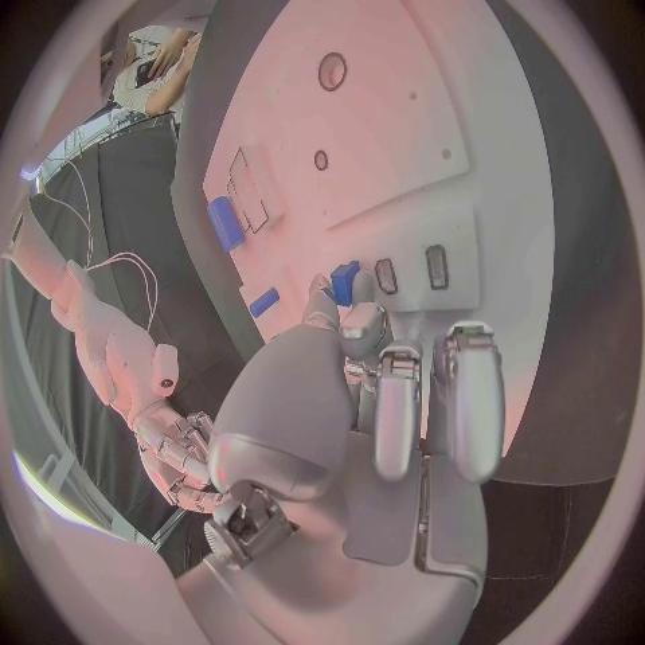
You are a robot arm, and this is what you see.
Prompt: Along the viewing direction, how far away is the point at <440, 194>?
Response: 8.3 cm

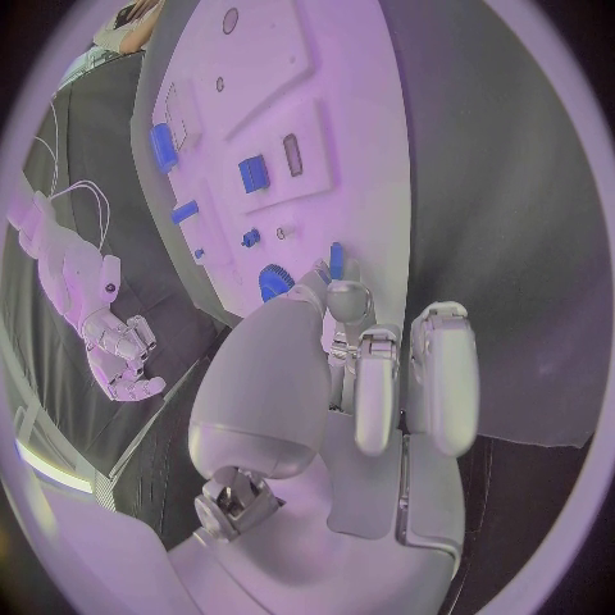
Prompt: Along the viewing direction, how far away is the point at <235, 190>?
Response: 16.0 cm

